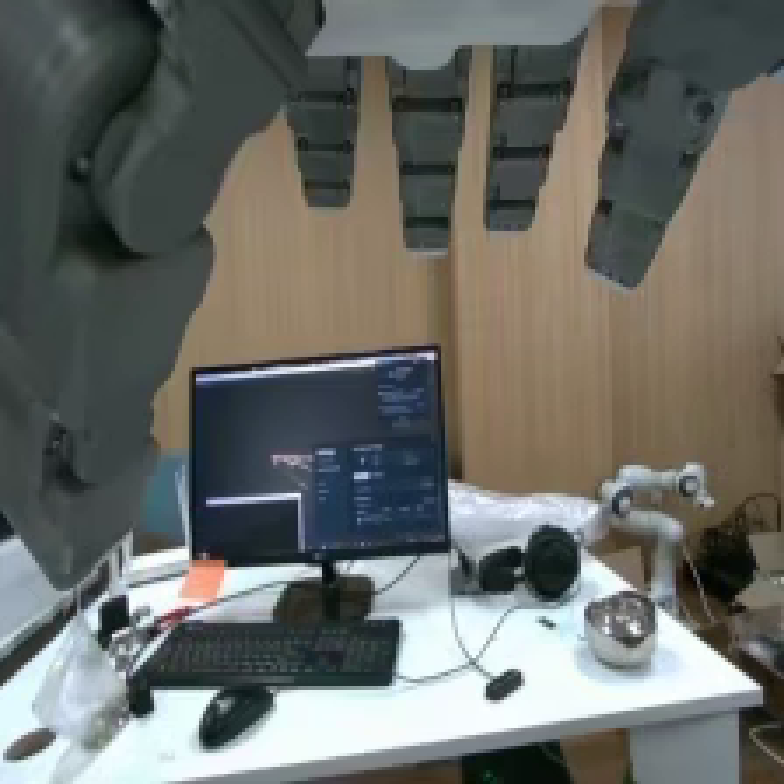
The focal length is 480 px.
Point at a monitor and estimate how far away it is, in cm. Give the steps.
Location: (320, 460)
Edges: (195, 467), (446, 449)
Size in pixels = sqrt((446 - 195)^2 + (467 - 449)^2) = 252 px
Physical size: about 53.9 cm
Distance from the camera = focal length * physical size / size in pixels = 480 * 53.9 / 252 = 102.7 cm
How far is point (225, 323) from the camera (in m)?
2.694
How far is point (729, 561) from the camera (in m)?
2.755
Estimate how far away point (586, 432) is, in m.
2.590
